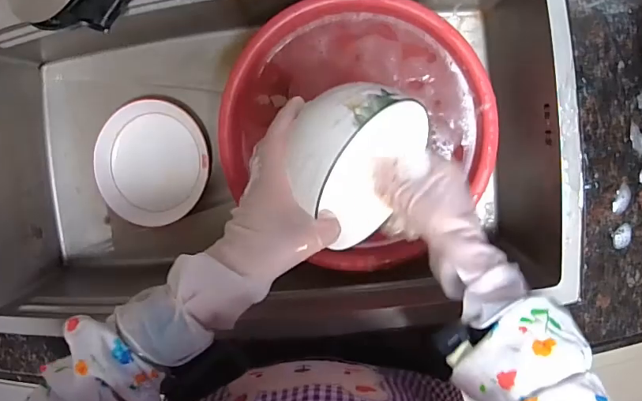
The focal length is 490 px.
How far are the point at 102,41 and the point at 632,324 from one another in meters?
0.815

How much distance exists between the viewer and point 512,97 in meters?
0.580

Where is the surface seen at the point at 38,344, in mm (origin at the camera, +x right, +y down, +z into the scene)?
(-353, 181, 513)

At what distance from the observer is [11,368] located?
523mm

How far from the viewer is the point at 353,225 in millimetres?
464

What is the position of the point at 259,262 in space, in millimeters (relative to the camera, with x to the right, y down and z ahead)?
(-47, 47, 366)

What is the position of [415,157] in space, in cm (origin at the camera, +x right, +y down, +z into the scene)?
(9.2, -4.1, 46.1)

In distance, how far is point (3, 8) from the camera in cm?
44.9

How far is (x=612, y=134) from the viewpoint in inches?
17.54

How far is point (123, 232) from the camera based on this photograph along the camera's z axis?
694mm

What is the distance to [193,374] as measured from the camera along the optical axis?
0.364m

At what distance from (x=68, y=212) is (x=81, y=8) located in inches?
14.34

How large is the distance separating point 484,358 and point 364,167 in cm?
22.7

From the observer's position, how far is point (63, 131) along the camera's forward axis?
677 mm

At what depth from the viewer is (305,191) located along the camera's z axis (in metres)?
0.376
